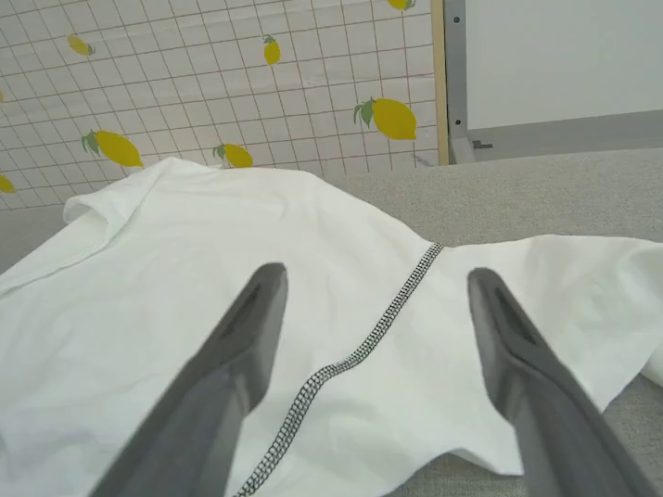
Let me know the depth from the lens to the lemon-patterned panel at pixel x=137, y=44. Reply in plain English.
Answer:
The distance between the camera and the lemon-patterned panel at pixel x=137, y=44 comes out to 84 cm.
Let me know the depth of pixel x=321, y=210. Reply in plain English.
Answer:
The distance between the camera and pixel x=321, y=210 comes out to 35 cm.
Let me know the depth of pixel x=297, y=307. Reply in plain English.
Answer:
The distance between the camera and pixel x=297, y=307 comes out to 28 cm.
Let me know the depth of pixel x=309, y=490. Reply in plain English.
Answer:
The distance between the camera and pixel x=309, y=490 comes out to 20 cm.
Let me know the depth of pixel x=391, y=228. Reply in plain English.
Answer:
The distance between the camera and pixel x=391, y=228 comes out to 32 cm.
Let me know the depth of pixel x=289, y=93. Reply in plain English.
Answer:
The distance between the camera and pixel x=289, y=93 comes out to 86 cm.
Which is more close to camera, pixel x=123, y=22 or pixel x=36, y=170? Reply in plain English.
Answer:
In the depth comparison of pixel x=123, y=22 and pixel x=36, y=170, the closer one is pixel x=123, y=22.
